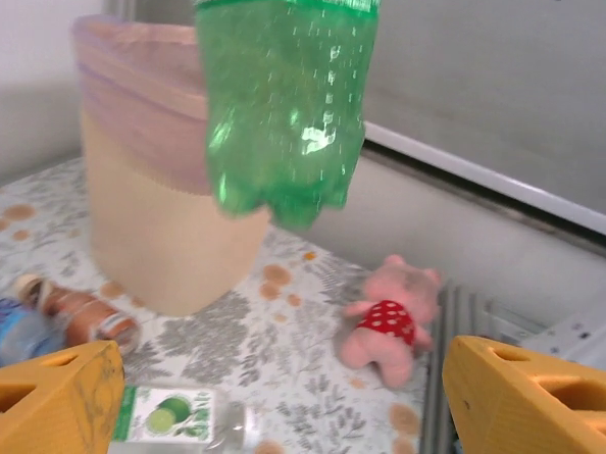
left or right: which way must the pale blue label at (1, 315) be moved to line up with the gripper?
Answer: right
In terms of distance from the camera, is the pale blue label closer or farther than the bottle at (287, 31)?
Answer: farther
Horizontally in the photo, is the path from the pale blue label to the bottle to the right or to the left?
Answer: right
